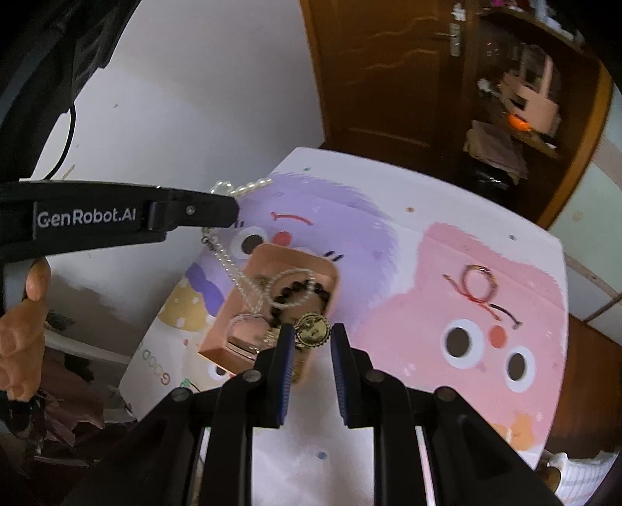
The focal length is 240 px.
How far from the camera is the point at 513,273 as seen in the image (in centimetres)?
28.9

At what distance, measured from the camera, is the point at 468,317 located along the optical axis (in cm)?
27.3

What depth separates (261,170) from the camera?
1104 millimetres

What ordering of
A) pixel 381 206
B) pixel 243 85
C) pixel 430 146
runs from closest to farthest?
pixel 381 206, pixel 243 85, pixel 430 146

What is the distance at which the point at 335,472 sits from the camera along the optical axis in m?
0.201

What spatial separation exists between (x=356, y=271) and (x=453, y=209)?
22.4 cm

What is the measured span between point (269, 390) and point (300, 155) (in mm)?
529

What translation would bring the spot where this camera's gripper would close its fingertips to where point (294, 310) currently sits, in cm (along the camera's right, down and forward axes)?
(-2.3, 2.0, 18.4)

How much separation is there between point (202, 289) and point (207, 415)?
1.077 ft

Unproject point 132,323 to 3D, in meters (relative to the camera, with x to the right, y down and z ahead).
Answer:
(-0.691, 0.214, 0.712)

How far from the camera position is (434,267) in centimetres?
31.9

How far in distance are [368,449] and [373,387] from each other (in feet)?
0.738

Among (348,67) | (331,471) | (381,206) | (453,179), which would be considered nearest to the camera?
(331,471)

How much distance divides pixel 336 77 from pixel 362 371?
60.46 inches

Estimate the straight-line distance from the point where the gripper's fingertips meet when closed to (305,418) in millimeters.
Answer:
183

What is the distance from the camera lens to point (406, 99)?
100.4 cm

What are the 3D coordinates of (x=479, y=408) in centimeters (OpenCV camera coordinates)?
(21.4, 17.8, 20.7)

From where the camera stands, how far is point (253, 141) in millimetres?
966

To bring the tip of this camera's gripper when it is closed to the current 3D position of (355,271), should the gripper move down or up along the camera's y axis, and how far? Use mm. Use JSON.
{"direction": "up", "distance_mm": 32}

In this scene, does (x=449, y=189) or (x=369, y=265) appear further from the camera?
(x=449, y=189)

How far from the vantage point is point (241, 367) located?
0.915 feet

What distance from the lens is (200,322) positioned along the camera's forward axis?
1.076 ft

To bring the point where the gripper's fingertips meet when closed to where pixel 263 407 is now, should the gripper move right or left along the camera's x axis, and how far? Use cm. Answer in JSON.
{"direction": "left", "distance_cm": 1.7}

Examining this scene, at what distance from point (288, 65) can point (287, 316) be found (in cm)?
124.8

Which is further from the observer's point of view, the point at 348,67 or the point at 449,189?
the point at 348,67

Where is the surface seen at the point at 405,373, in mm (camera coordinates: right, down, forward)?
(114, 128, 253)
